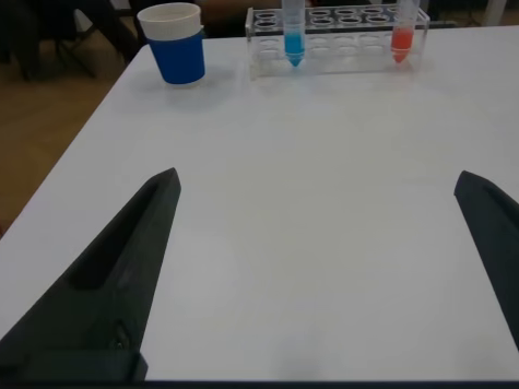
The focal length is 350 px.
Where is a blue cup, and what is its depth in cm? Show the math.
Position in the image: (170, 21)
Opposite edges: (149, 46), (201, 41)
Apparent size = √((201 - 149)² + (46 - 41)²) = 52 px
Physical size ≈ 6.4 cm
Depth = focal length · physical size / apparent size = 350 · 6.4 / 52 = 43.1 cm
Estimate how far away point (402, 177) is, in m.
0.33
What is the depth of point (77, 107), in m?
1.84
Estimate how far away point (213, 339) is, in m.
0.22
